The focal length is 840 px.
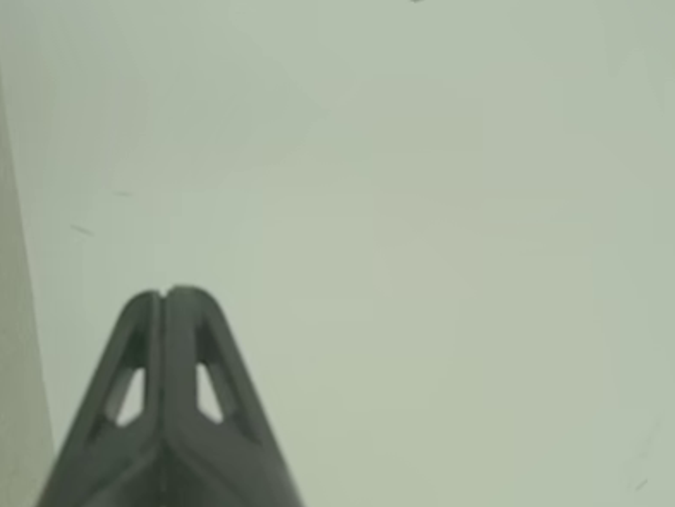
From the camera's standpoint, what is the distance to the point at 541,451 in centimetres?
66.6

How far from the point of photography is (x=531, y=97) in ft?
1.80

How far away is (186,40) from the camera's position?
0.51 meters

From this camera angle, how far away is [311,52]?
20.44 inches

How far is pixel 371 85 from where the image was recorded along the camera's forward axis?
0.53m
